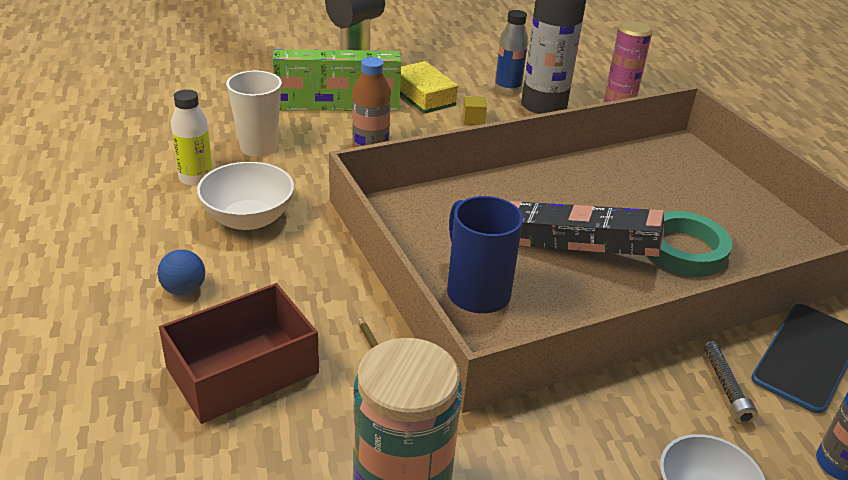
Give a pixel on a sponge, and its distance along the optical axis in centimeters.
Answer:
[427, 87], 132.5 centimeters

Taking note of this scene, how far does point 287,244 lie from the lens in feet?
3.437

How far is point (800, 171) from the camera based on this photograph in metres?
1.143

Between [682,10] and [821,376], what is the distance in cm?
105.7

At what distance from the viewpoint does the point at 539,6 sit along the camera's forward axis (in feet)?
4.153

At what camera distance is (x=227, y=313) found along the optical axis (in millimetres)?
878

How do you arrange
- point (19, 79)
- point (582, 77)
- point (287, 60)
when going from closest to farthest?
point (287, 60), point (19, 79), point (582, 77)

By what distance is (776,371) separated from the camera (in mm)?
906

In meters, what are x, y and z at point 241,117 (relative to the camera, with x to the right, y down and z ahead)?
(-0.252, -0.169, 1.164)

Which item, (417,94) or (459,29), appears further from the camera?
(459,29)

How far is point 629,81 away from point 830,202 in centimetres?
37.6

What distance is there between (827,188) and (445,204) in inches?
19.77

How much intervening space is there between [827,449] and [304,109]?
86.9 cm

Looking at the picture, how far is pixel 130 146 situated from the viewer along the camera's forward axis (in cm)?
120.9

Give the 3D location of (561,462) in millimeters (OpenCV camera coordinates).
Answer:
(131, 212, 803)

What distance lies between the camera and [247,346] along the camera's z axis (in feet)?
2.947

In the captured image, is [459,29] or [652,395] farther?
[459,29]

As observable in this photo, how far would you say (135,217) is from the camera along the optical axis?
1.074 metres

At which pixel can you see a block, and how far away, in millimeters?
(474,110), 1299 millimeters
